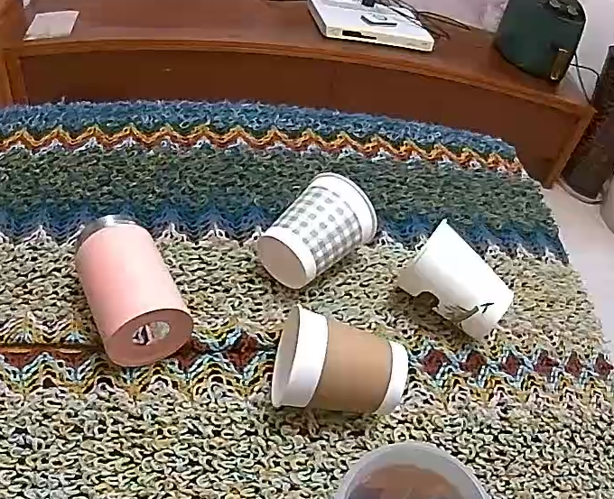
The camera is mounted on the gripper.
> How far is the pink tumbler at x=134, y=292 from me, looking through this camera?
~35.9 cm
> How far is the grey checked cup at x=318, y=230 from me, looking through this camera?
~43.9 cm
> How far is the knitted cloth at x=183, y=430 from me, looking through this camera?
~36.4 cm
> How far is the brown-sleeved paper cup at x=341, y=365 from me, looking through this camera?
~35.8 cm
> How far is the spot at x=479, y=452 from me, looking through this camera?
~40.2 cm
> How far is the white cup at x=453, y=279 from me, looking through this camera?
~43.9 cm
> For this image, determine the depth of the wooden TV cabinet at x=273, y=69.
~144.0 cm
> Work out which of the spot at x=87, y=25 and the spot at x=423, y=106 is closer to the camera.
the spot at x=87, y=25
